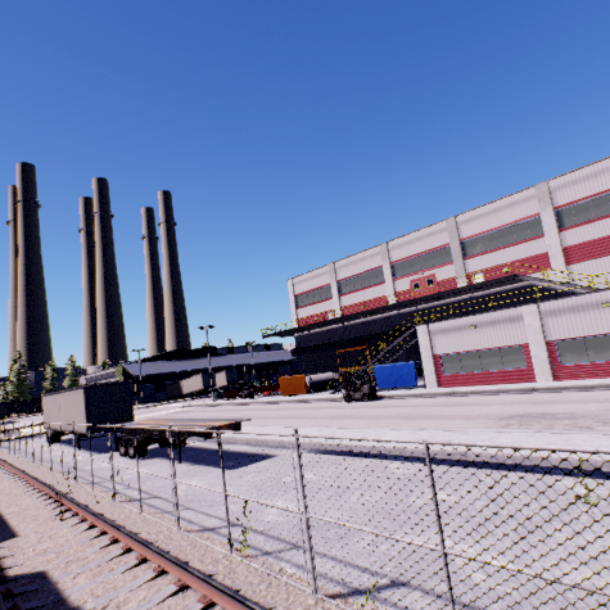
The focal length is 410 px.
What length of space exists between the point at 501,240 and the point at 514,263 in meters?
2.39

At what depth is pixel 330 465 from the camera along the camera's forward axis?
13603mm

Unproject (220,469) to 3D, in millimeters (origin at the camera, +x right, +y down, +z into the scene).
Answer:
(-3153, 6193, 15343)

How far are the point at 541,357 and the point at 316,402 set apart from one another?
17658 millimetres

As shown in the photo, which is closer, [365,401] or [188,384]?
[365,401]

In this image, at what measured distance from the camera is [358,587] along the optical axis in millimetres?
5469

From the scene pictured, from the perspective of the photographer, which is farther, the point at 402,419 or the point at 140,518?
the point at 402,419

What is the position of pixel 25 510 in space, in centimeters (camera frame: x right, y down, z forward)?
(-787, 582, 1162)

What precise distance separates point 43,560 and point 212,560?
11.9 feet

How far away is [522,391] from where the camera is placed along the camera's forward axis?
76.7 ft

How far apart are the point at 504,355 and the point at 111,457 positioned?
2485cm

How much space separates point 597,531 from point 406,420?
12.8 meters

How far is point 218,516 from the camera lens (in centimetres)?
917

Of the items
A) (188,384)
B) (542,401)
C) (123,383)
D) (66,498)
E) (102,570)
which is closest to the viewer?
(102,570)

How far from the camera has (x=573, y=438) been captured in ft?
35.9

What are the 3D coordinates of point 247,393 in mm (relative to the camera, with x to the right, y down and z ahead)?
(-6974, 10919, 50061)

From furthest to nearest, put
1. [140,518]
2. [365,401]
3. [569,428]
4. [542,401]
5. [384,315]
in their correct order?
1. [384,315]
2. [365,401]
3. [542,401]
4. [569,428]
5. [140,518]

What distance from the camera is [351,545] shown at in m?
6.87

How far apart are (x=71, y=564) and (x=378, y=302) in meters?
40.1

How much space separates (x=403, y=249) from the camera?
42.8 m

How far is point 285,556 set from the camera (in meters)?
6.69

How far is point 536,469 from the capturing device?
1028 centimetres

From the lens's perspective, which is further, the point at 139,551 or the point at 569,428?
the point at 569,428
